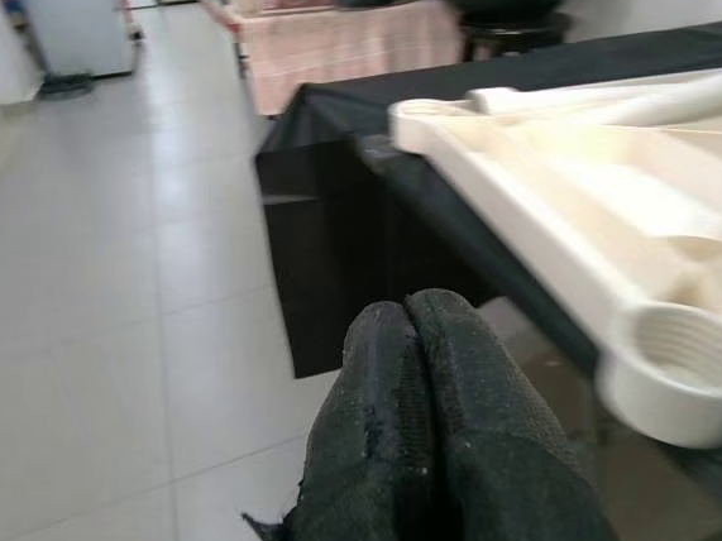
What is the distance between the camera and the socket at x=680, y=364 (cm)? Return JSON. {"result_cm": 23.8}
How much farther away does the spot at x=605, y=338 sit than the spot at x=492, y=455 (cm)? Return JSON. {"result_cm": 22.6}
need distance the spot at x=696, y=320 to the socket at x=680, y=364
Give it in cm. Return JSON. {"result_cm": 2.4}
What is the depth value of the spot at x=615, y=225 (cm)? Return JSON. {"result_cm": 33.2}
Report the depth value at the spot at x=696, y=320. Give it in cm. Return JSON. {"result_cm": 24.5}
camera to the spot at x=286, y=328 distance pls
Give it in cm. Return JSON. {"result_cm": 103.0}
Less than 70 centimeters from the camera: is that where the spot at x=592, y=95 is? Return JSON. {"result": true}
